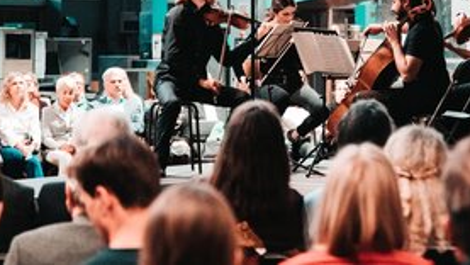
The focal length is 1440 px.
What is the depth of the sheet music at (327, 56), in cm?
888.3
